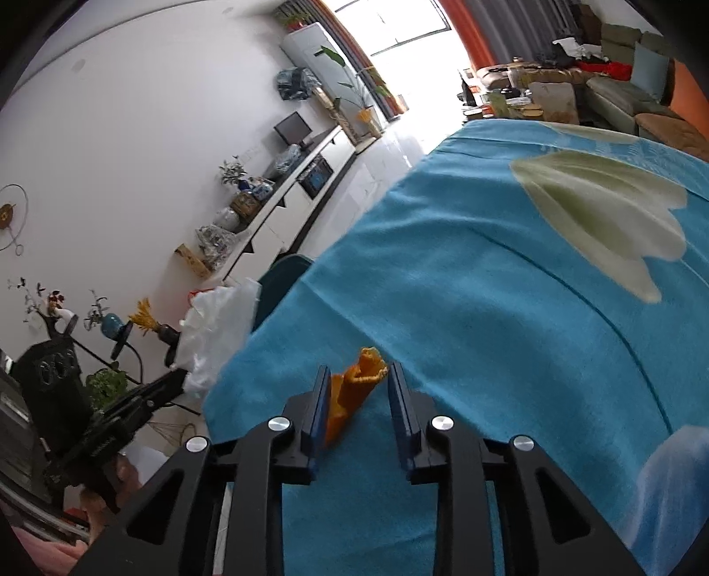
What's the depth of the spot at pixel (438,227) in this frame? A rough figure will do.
7 inches
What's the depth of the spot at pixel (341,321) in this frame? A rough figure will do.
7 inches
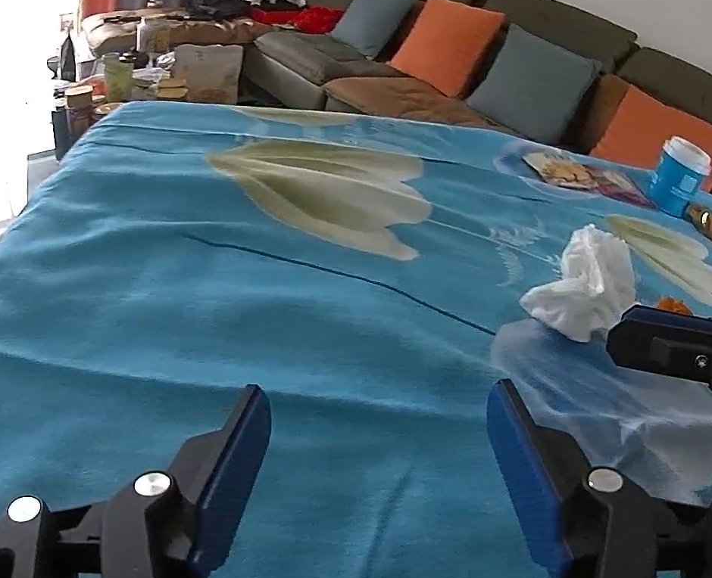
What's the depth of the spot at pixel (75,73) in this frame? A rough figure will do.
47 inches
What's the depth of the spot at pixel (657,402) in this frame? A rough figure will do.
8 inches
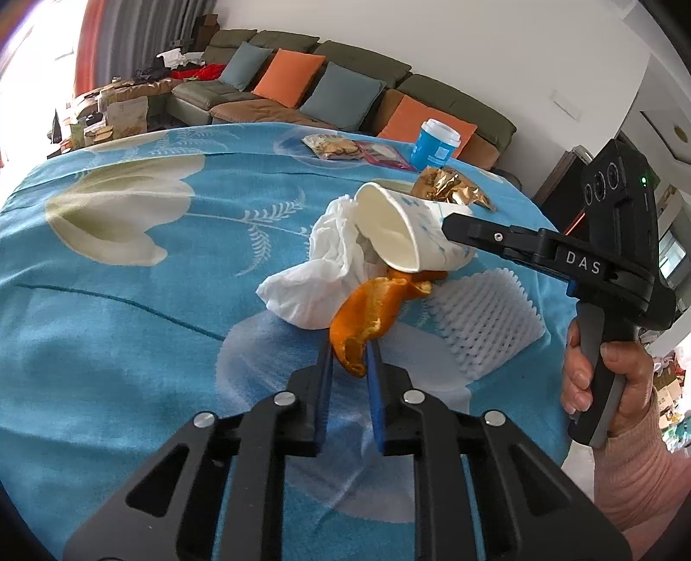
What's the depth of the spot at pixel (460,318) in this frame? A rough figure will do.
7 inches
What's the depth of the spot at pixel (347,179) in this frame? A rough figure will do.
9 inches
